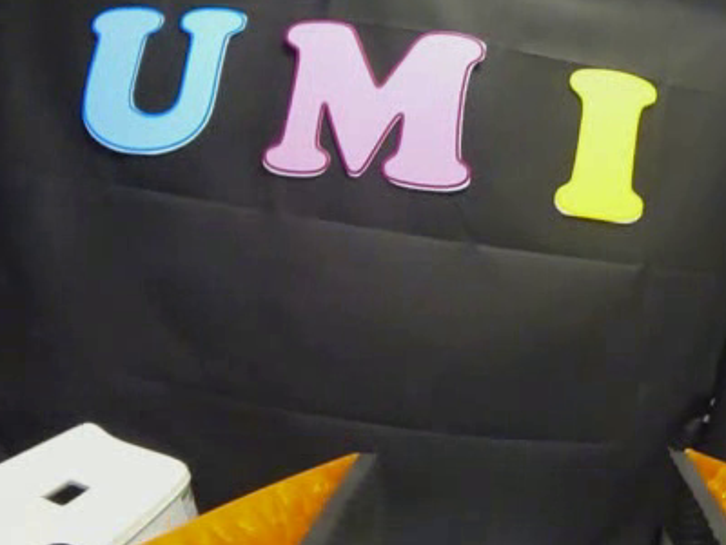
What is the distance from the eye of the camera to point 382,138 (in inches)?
38.86

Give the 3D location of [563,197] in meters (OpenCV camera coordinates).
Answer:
(0.343, -0.148, 0.975)

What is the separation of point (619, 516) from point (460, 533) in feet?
1.068

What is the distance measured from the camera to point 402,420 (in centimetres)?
101.4

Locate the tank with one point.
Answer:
(57,502)

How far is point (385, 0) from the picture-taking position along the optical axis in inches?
38.23

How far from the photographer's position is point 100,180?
1.021 meters

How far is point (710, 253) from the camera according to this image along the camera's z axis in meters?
0.971

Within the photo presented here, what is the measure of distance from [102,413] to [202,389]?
242 millimetres

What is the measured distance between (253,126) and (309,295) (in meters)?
0.342

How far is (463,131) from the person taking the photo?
977 mm

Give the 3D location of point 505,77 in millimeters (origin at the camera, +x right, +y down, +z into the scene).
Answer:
(238, -393, 969)

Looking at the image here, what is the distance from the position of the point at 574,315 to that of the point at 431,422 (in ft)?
1.092

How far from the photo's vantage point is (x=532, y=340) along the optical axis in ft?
3.256

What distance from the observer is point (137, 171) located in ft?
3.328
